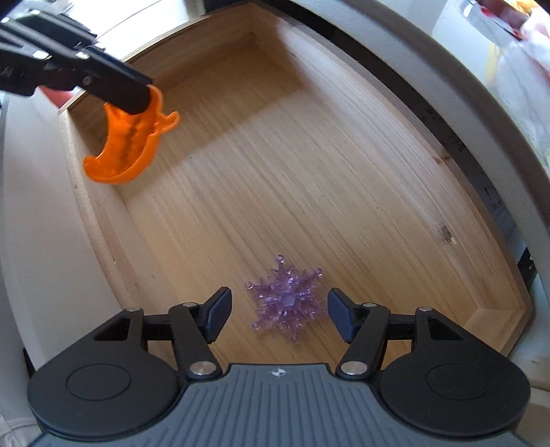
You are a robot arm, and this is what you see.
Q: Pixel (389,320) and pixel (279,282): which one is nearer to the camera? Return JSON.
A: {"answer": "pixel (389,320)"}
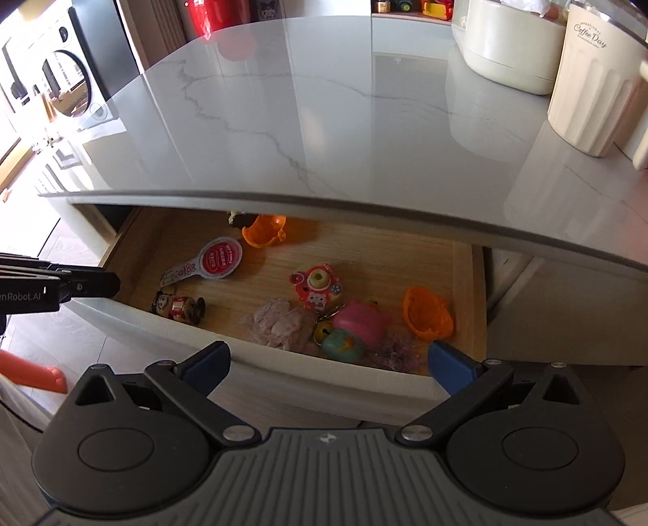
Q: Pixel (232,236) and pixel (537,206): which one is nearer to the camera? Return JSON.
A: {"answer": "pixel (537,206)"}
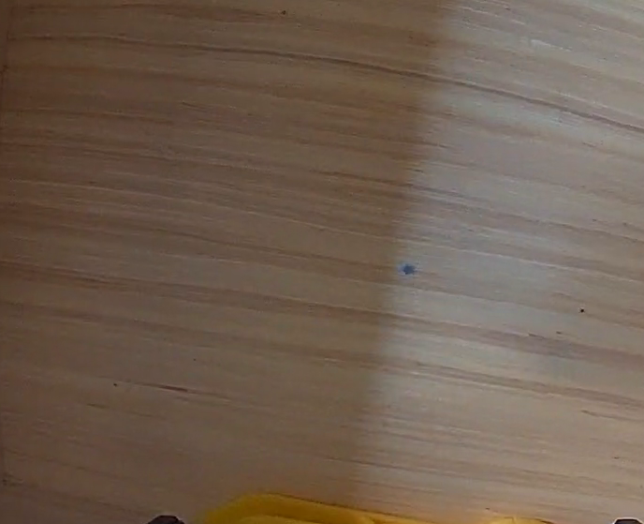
Q: Pixel (191,495) and pixel (318,163): which one is nearer to the camera? Return JSON.
A: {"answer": "pixel (318,163)"}
